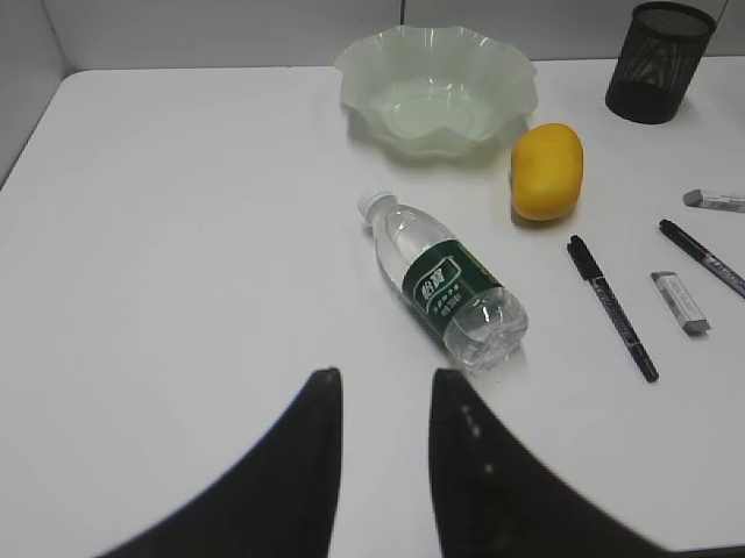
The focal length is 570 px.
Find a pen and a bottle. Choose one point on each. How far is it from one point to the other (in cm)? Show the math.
Pen: at (586, 264), depth ≈ 47.3 cm
Bottle: at (480, 322), depth ≈ 38.2 cm
Gap across the image ≈ 11.1 cm
Depth gap = 47.3 - 38.2 = 9.1 cm
Distance = √(gap across the image² + depth gap²) = √(11.1² + 9.1²) = 14.4 cm
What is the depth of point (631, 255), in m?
0.490
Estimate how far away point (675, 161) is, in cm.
58.3
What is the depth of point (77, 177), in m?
0.545
